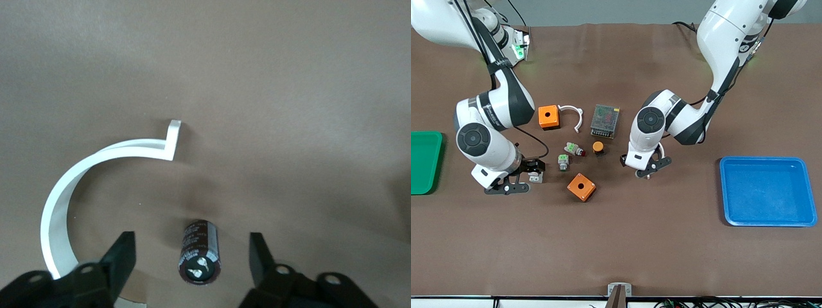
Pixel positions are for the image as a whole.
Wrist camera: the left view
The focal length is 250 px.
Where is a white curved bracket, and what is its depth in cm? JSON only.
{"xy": [58, 200], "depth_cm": 18.5}
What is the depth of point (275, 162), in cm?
19.9
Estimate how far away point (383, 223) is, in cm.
21.0
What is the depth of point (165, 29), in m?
0.178
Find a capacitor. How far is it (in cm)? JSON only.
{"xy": [199, 252], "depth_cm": 16.7}
